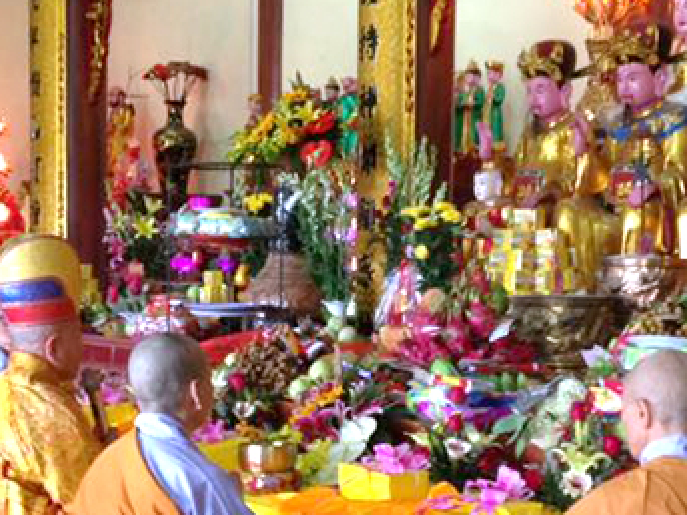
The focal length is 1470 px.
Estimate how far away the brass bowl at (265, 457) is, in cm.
389.1
